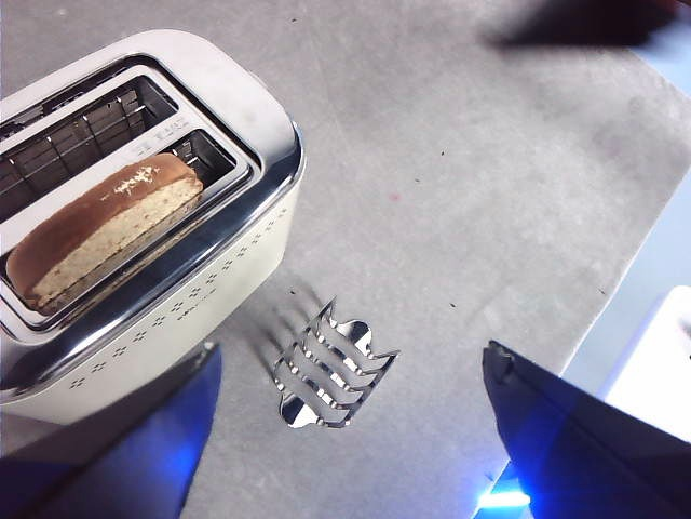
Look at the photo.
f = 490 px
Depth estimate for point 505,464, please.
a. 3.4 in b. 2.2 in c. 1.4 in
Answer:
b
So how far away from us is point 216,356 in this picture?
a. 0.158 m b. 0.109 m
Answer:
b
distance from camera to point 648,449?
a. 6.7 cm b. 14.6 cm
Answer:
a
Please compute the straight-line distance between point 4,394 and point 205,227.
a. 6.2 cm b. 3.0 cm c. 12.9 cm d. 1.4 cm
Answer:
c
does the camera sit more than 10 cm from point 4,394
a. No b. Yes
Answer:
b
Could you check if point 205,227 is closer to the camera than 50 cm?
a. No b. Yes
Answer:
b
